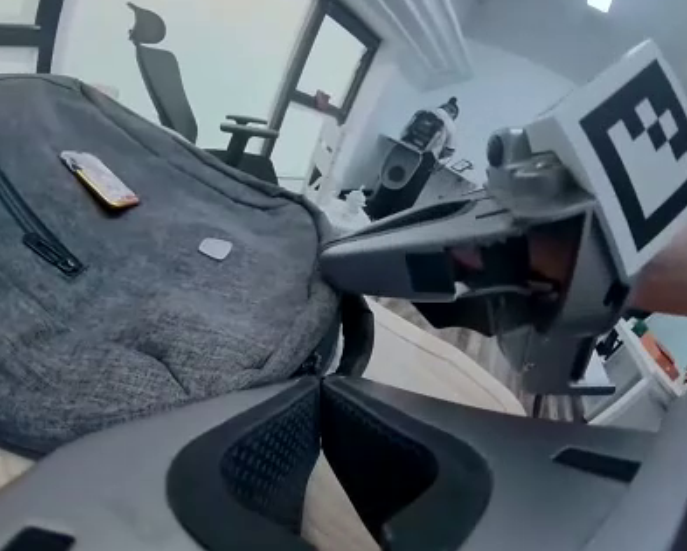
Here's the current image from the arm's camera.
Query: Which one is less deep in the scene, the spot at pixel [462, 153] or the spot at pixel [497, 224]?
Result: Going with the spot at pixel [497, 224].
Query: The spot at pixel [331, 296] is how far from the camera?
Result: It's about 151 mm away.
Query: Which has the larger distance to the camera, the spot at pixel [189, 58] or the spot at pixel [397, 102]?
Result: The more distant is the spot at pixel [397, 102].
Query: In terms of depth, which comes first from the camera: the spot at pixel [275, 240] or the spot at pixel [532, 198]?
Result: I'd say the spot at pixel [532, 198].
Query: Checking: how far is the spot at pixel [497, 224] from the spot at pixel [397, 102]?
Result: I get 3119 mm.
